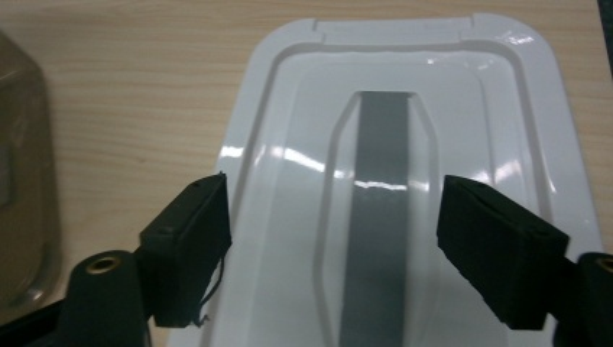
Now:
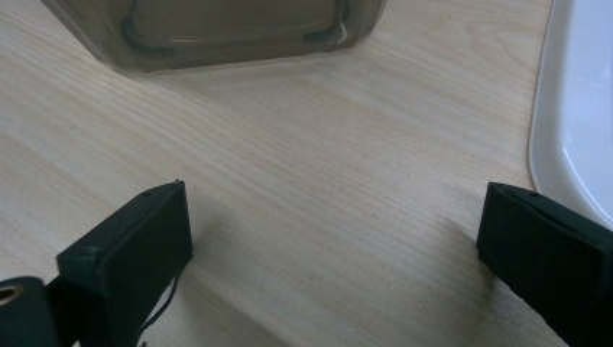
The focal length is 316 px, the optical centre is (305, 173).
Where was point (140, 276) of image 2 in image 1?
on the gripper
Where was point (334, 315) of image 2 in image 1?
out of view
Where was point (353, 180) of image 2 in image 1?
out of view
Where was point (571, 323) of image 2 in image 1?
on the gripper
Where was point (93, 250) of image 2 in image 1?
on the gripper
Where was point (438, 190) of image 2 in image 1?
out of view
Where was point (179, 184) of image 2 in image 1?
on the gripper
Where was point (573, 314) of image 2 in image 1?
on the gripper
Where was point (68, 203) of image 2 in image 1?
out of view
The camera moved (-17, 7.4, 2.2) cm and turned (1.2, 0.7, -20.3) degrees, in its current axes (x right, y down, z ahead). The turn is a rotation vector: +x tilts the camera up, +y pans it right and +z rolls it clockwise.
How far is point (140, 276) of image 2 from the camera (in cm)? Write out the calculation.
Same point in image 1: it moves with the camera, so can't triangulate
Estimated depth: about 6.1 cm
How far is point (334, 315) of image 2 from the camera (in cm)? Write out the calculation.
Same point in image 1: out of view, so can't triangulate
Estimated depth: about 8.9 cm
